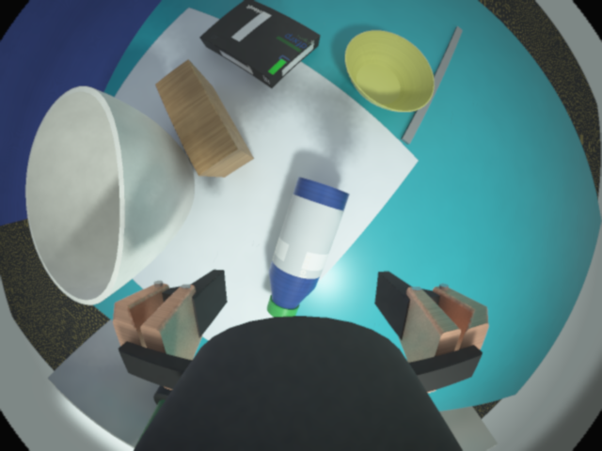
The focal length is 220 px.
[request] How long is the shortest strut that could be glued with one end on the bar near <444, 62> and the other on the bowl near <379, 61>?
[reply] 1.9 centimetres
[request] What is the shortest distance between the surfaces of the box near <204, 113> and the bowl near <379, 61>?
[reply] 10.5 centimetres
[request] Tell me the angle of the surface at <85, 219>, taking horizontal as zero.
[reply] 81 deg
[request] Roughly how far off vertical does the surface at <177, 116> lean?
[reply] 90 deg
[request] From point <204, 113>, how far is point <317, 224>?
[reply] 11.7 centimetres
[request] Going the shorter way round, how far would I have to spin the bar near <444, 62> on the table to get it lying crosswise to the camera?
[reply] 59 deg
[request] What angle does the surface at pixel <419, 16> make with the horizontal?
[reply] 0 deg
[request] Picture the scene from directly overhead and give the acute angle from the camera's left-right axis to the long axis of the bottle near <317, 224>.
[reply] 72 deg
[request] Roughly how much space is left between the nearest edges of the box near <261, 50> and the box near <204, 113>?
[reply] 3.3 centimetres
